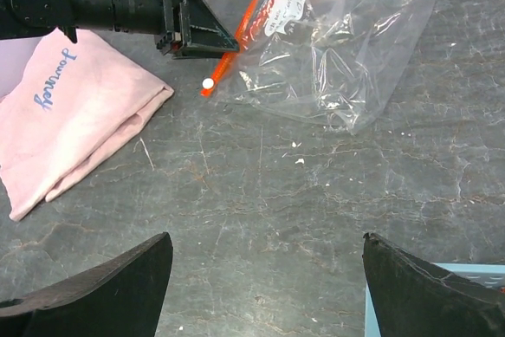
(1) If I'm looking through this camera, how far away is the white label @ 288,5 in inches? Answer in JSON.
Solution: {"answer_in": 17}
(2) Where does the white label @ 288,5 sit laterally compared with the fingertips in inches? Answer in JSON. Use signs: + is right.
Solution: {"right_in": 1}
